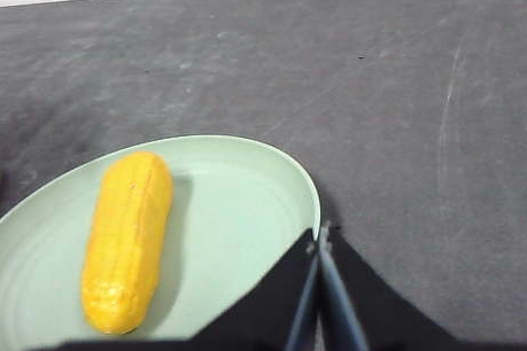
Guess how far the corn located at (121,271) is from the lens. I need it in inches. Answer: 10.0 in
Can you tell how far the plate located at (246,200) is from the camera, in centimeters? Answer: 33.7 cm
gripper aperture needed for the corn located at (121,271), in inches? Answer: 1.5 in
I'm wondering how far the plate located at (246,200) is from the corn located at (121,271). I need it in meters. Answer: 0.099 m
